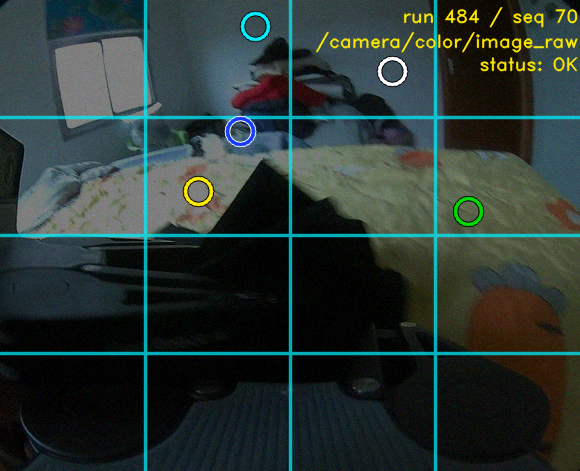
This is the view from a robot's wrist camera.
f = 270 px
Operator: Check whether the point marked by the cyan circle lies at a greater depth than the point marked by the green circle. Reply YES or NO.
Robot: YES.
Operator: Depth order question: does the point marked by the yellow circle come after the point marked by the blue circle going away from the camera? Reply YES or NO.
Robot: NO.
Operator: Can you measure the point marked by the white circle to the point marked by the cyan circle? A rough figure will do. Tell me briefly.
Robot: Estimated: 1.4 m.
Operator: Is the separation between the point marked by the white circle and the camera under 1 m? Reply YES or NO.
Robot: NO.
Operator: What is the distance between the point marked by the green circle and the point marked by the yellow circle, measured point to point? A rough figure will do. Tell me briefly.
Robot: Close to 0.5 m.
